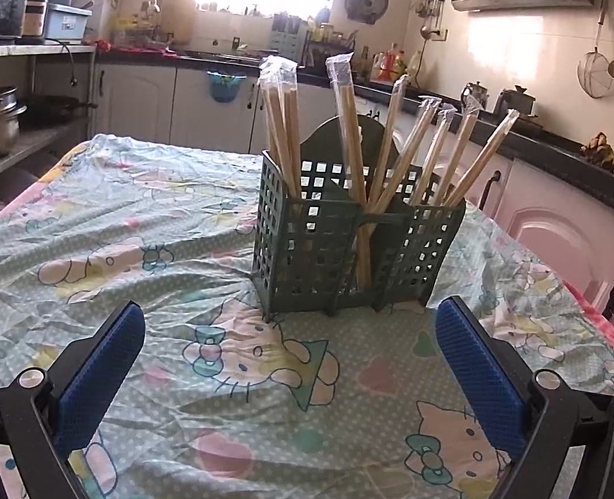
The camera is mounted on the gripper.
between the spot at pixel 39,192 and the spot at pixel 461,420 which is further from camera the spot at pixel 39,192
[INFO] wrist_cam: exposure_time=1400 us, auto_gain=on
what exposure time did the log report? 1400 us
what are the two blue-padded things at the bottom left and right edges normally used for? gripping and picking up objects
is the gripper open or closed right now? open
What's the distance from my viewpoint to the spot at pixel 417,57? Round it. approx. 179 centimetres
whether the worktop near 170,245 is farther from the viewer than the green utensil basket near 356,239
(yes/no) yes
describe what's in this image A dark green plastic holder with wooden chopsticks in it stands on a cartoon-cat tablecloth in a kitchen, with two blue-padded gripper fingers in the foreground.
